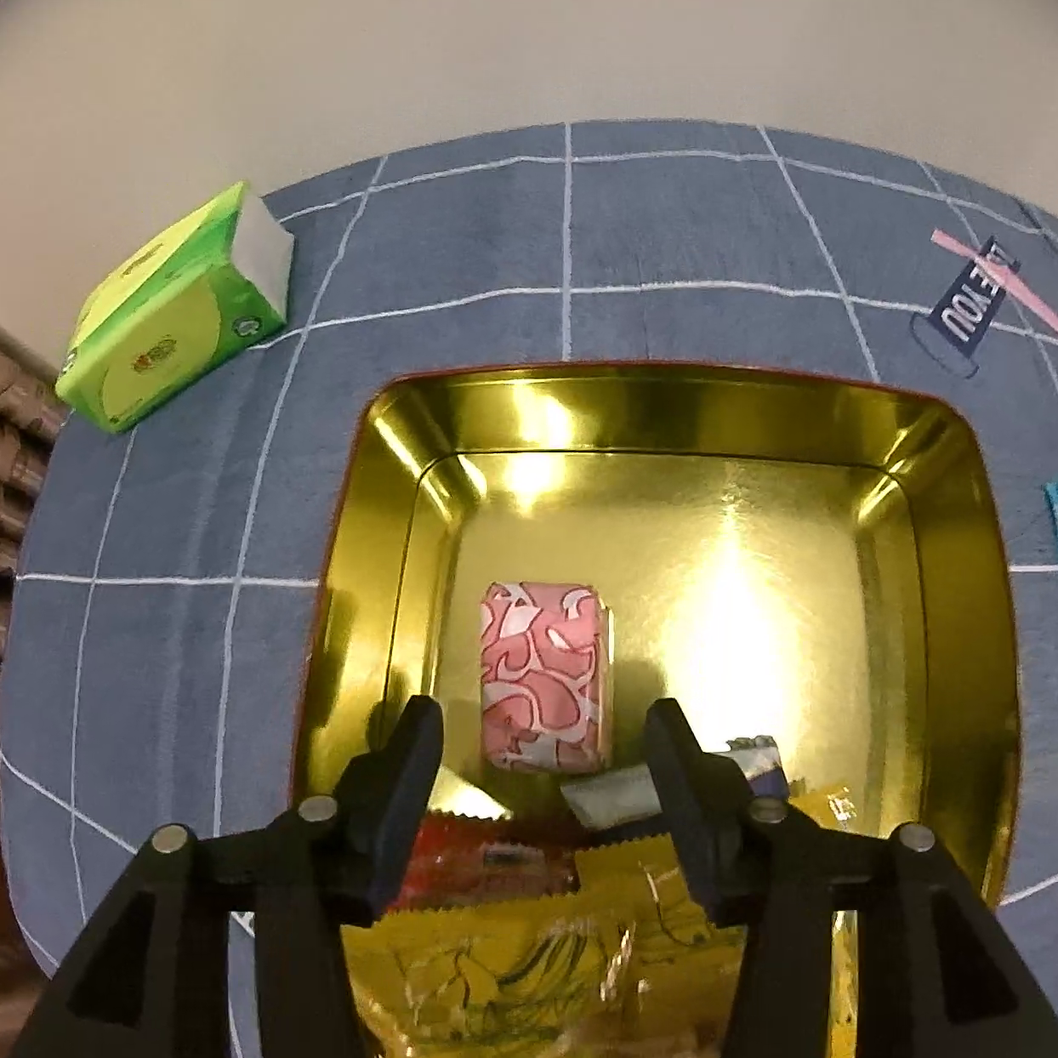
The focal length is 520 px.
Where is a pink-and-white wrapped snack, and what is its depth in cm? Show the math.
Location: (543, 675)
Edge pixels: (545, 583), (545, 771)
Size in the image = 771 - 583 = 188 px
Actual size ≈ 5.0 cm
Depth = focal length · actual size / size in the image = 520 · 5.0 / 188 = 13.8 cm
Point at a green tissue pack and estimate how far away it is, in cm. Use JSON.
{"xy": [173, 331], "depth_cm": 18.9}
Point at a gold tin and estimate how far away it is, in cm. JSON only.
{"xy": [969, 577], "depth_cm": 11.2}
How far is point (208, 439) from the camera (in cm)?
20.9
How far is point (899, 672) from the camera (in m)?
0.135
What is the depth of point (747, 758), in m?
0.123
